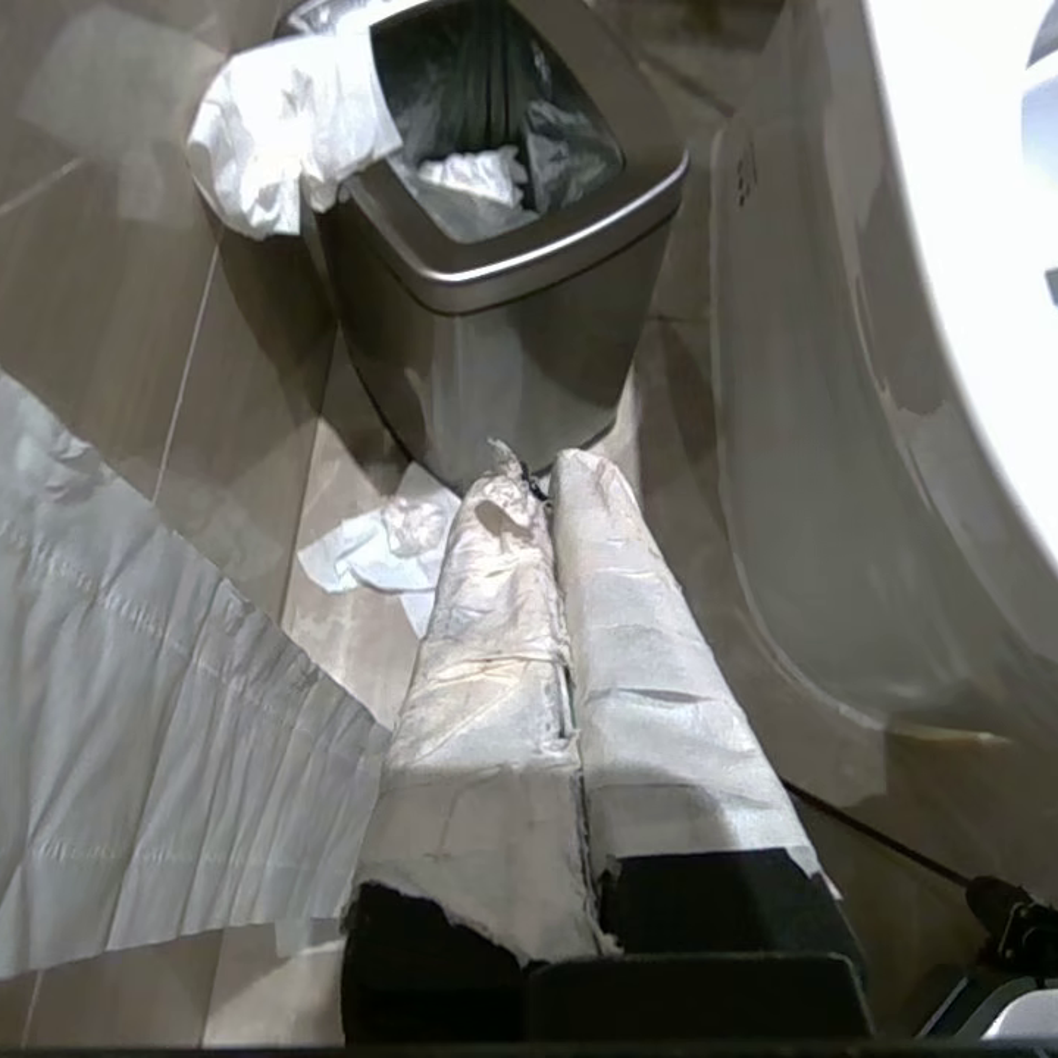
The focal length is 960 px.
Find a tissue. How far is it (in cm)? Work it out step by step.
Location: (291, 127)
Opposite edges: (191, 167), (387, 106)
Size in pixels = sqrt((387 - 191)**2 + (167 - 106)**2) = 205 px
Actual size ~ 10.5 cm
Depth = focal length * actual size / size in pixels = 960 * 10.5 / 205 = 49.2 cm
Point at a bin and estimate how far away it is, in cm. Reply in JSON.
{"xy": [492, 299], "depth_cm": 51.3}
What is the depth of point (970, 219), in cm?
34.7
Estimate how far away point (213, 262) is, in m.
0.535
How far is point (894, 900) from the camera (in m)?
0.668
